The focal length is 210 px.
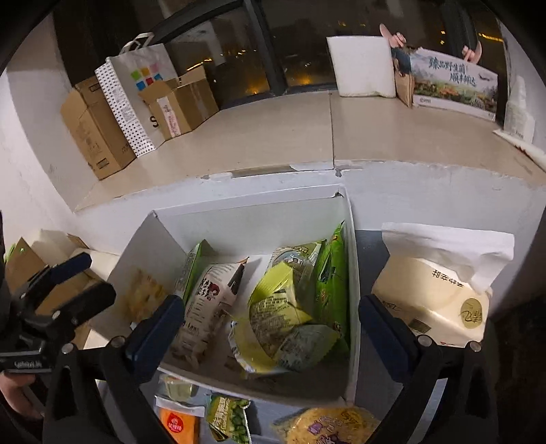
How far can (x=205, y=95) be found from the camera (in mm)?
618

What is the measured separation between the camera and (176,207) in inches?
11.21

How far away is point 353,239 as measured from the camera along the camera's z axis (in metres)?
0.163

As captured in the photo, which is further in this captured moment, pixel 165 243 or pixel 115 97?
pixel 115 97

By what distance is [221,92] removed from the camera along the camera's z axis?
67.7 centimetres

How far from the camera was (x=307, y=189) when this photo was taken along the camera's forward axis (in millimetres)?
230

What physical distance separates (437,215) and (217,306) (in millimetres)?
334

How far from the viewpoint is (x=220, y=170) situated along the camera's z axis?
299 millimetres

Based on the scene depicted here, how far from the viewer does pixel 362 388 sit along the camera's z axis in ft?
0.548

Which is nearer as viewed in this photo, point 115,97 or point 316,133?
point 316,133

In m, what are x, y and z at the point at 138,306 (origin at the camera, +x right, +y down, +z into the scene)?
(-0.191, 0.103, 0.253)

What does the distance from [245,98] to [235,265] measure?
0.692m

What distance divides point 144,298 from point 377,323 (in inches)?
11.92

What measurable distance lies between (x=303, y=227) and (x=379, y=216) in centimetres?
11.6

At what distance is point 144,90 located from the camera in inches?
17.98

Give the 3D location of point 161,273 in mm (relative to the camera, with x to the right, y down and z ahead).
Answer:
(-178, 60, 311)

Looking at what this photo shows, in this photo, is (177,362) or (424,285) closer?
(424,285)

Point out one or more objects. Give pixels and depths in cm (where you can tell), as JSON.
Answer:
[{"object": "tissue pack", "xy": [440, 290], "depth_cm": 14.0}, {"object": "yellow crumpled bag", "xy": [276, 317], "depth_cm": 15.2}, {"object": "yellow round-cake packet", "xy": [327, 426]}, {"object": "orange packet", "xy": [175, 425]}]
